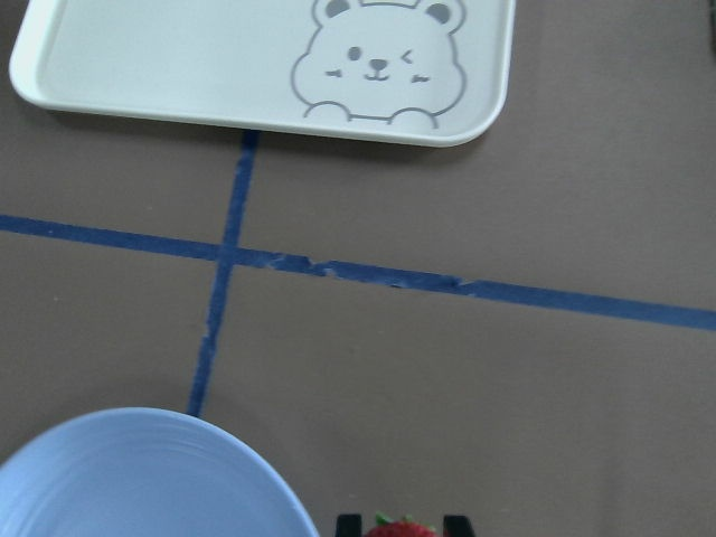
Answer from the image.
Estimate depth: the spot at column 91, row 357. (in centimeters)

About 29 cm

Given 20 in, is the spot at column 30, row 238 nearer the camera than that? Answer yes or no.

Yes

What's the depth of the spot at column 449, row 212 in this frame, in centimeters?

About 28 cm

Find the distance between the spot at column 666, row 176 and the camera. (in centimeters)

About 27 cm

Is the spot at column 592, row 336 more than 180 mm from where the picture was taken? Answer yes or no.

Yes

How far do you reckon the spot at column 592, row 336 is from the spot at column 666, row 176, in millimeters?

About 93 mm

